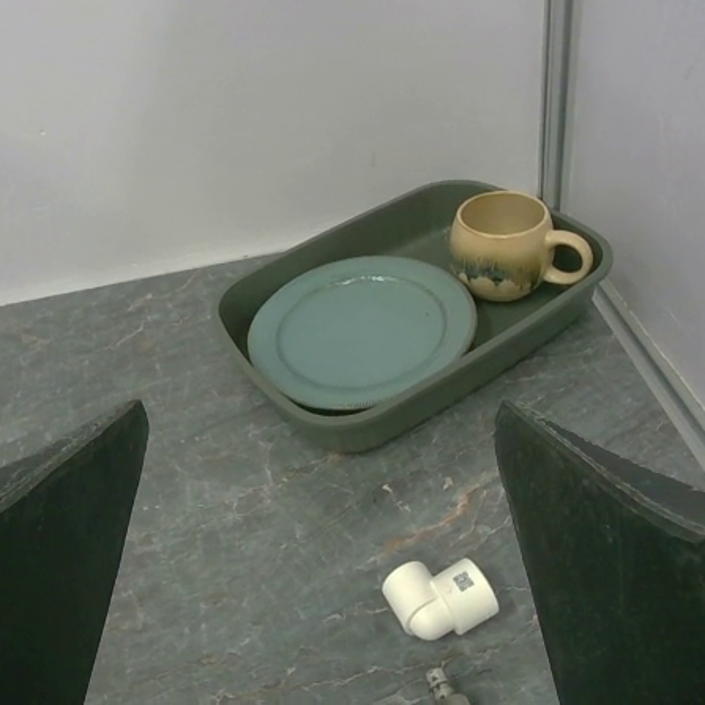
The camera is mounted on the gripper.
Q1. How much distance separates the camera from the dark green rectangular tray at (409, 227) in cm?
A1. About 71.8 cm.

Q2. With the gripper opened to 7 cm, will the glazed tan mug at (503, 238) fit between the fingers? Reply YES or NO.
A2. NO.

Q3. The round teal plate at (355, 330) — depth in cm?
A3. About 60.2 cm.

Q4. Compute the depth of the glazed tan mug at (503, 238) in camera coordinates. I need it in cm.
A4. About 56.2 cm.

